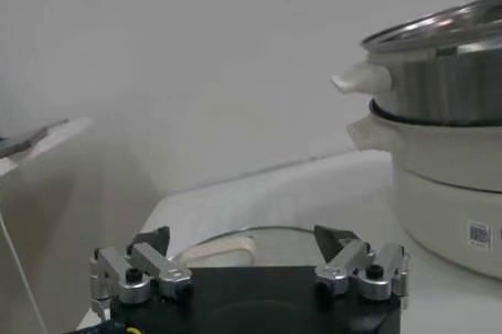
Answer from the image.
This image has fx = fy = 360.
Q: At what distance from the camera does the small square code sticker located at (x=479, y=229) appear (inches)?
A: 11.6 in.
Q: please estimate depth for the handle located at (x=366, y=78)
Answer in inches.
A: 13.2 in.
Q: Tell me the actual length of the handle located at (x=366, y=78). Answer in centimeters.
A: 6.1 cm.
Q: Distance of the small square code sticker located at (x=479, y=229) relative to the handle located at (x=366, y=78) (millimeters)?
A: 158 mm.
